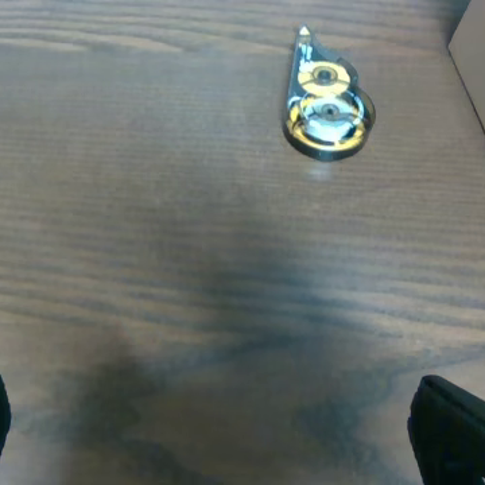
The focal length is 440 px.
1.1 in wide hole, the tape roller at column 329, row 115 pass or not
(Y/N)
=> N
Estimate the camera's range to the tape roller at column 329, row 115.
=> 9.0 in
